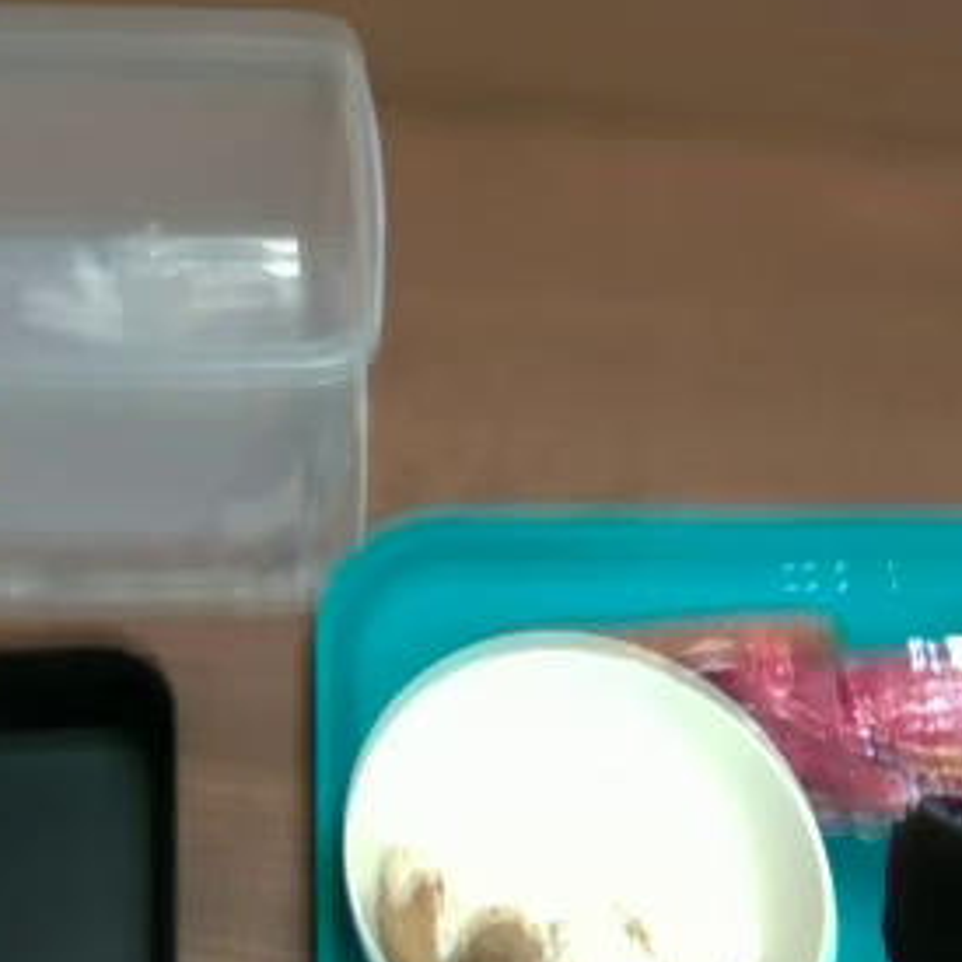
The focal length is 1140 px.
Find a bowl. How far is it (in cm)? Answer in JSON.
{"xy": [550, 729], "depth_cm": 32.0}
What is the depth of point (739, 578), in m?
0.394
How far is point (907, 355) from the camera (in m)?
0.484
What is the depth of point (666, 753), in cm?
31.3
